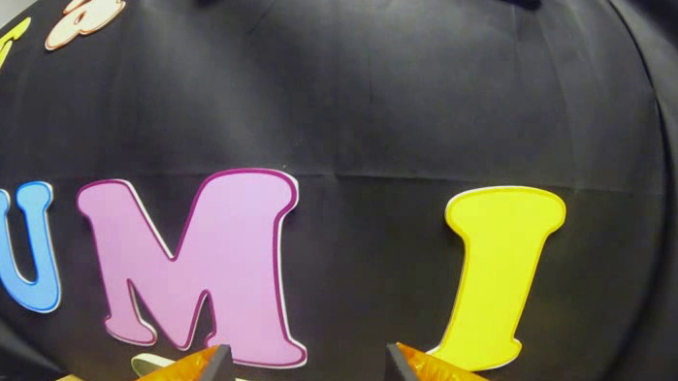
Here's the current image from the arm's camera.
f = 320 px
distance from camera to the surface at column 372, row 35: 13 in.
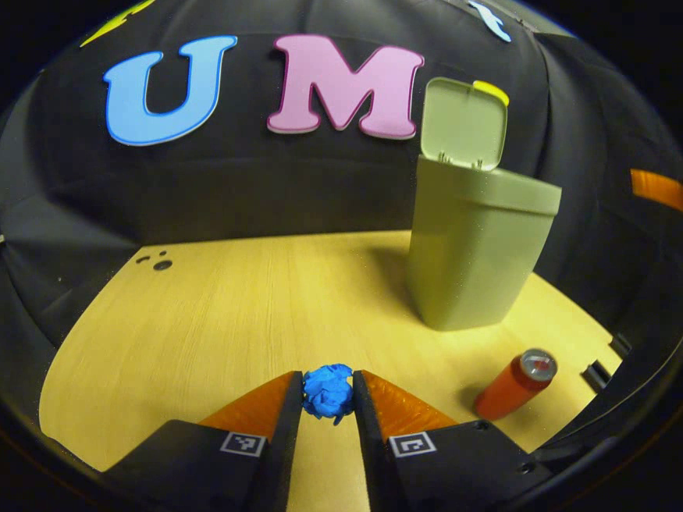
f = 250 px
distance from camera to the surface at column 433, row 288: 15 in.
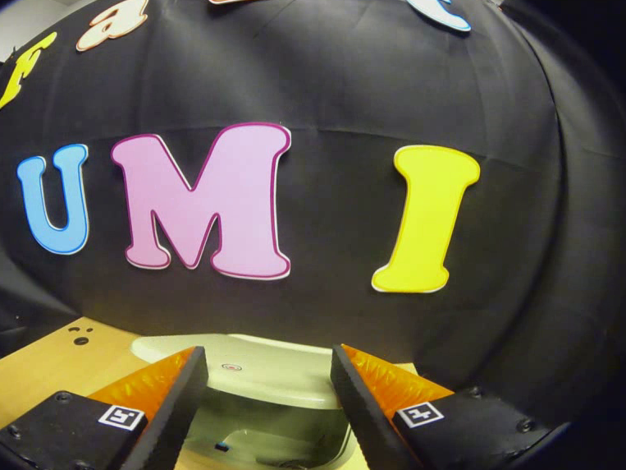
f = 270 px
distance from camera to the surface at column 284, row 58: 14 in.
